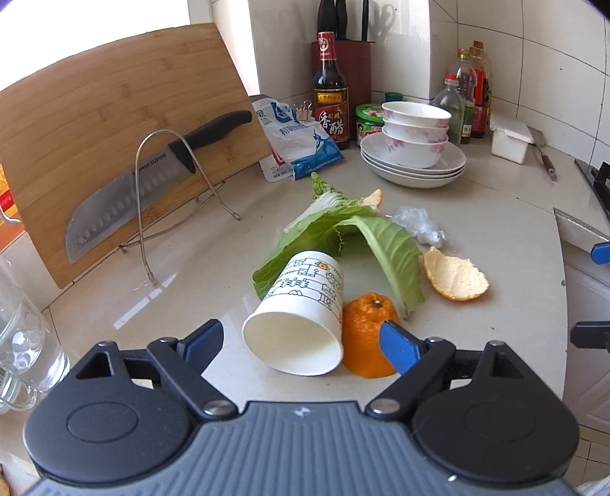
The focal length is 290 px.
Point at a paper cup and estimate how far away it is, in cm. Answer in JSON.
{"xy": [293, 331], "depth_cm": 18.6}
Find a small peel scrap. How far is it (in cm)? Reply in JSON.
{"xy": [454, 277], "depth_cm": 26.0}
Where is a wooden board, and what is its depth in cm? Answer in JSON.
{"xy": [75, 121], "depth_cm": 21.3}
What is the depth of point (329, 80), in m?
0.454
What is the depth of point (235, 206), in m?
0.408
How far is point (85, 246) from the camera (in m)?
0.238
